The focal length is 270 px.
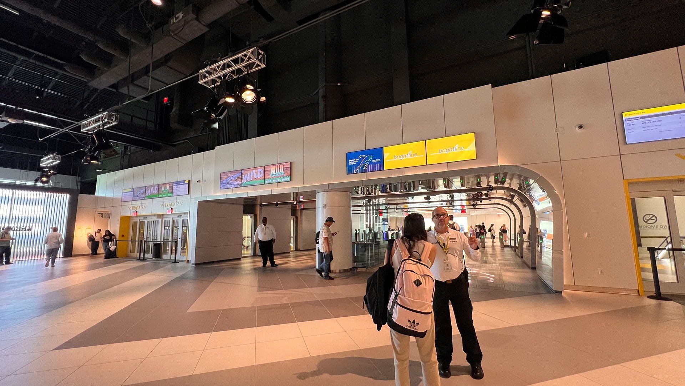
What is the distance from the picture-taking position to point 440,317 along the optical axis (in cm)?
253

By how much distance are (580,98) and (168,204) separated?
15608 mm

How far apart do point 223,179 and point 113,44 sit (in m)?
5.19

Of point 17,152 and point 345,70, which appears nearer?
point 345,70

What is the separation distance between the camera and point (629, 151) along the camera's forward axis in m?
5.42

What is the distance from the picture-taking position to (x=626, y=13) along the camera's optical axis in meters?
6.29

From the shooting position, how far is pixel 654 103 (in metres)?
5.30

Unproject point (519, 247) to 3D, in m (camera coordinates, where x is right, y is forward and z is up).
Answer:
(7.82, 11.79, -2.39)

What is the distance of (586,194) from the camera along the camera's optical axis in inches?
224

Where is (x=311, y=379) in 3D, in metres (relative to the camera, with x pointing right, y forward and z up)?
(-0.28, 2.42, -1.69)

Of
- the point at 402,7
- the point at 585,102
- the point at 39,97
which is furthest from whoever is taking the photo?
the point at 39,97

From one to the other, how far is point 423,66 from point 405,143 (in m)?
3.03

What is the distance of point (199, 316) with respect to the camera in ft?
14.4

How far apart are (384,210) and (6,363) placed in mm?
12112

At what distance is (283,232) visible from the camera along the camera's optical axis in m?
14.9

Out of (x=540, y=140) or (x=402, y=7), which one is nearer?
(x=540, y=140)

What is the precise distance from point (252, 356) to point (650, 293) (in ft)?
24.0

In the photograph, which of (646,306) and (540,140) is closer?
(646,306)

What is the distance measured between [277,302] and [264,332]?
155cm

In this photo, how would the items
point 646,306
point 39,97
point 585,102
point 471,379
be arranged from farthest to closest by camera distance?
point 39,97 → point 585,102 → point 646,306 → point 471,379

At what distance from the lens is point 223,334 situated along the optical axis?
3.59 m

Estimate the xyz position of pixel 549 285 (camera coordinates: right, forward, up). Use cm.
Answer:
(453, 583, -202)

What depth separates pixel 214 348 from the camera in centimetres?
316
